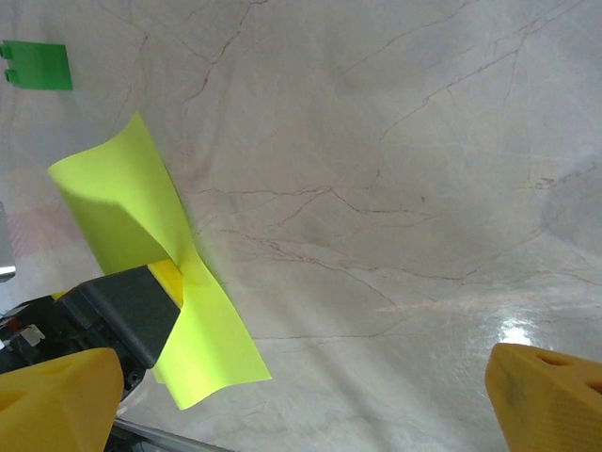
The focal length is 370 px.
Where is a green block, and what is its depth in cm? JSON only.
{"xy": [39, 66], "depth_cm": 26.2}
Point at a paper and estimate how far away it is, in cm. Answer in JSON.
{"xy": [116, 187], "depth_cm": 27.5}
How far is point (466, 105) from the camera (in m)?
0.117
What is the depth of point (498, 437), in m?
0.143
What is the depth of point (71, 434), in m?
0.075
